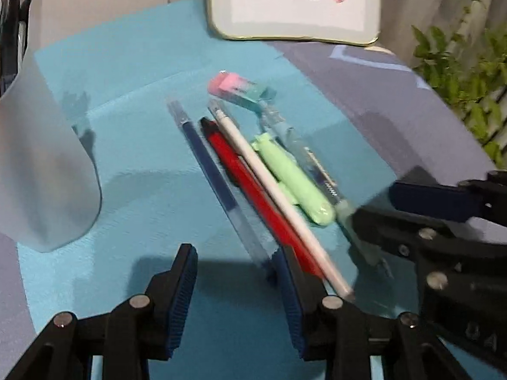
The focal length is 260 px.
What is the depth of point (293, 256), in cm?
10.8
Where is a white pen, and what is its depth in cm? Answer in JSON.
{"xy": [228, 128], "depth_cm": 16.3}
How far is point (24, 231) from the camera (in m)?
0.099
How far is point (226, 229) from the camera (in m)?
0.138
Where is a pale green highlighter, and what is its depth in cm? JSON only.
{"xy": [298, 186], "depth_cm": 14.3}
